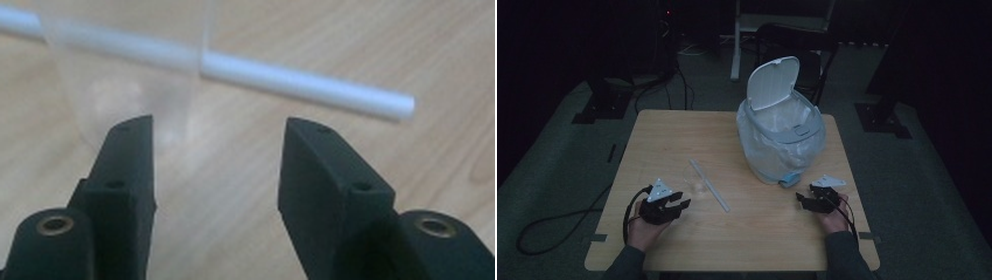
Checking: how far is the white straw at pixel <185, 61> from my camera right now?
5.6 inches
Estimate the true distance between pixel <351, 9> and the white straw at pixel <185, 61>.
5.9 inches
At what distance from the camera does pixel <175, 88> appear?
6.0 inches
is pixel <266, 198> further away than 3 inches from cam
yes
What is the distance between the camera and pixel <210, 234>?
6.7 inches
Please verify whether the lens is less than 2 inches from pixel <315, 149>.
no
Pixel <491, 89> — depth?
9.4 inches
